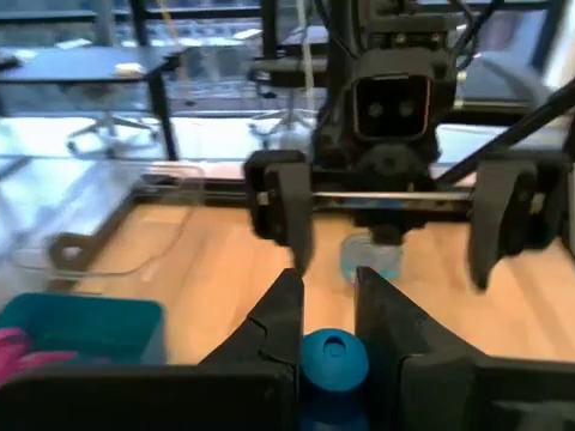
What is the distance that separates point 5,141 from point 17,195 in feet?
3.52

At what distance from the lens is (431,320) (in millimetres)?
73

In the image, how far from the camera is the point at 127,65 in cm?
193.7

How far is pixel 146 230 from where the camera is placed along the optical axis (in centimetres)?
66.8

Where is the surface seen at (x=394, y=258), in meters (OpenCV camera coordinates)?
(0.149, 0.059, 0.545)

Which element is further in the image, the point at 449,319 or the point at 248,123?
the point at 248,123

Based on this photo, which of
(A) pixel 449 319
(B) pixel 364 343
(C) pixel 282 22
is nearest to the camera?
(B) pixel 364 343

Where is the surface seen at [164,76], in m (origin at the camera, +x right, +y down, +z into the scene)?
(-0.682, -0.774, 2.131)

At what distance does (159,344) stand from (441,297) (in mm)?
365

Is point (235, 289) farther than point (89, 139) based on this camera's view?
No

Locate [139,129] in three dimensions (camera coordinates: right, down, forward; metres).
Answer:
(-1.260, -0.729, 3.265)

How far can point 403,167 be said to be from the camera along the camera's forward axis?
257mm

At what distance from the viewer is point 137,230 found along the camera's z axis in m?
0.67

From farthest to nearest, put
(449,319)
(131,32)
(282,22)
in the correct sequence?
(131,32), (282,22), (449,319)

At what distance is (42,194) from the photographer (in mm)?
2481

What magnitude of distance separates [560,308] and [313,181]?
43.6cm

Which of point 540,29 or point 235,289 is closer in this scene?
point 235,289

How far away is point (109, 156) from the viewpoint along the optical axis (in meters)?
2.92

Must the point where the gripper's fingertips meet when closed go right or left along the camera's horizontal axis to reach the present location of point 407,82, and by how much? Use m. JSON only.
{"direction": "right", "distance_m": 0.067}

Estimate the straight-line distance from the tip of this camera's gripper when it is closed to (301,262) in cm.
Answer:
15.4

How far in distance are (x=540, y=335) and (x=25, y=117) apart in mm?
4361

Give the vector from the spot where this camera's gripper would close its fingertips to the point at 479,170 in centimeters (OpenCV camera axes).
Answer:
(10.9, -4.7, 12.8)

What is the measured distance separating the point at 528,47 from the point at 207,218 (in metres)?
3.57

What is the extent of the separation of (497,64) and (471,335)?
3.487 ft

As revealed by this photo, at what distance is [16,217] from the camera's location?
2.26 metres

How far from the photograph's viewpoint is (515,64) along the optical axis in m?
1.21

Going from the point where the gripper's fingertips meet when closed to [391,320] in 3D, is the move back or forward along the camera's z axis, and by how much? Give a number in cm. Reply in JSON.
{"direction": "back", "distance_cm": 3.5}
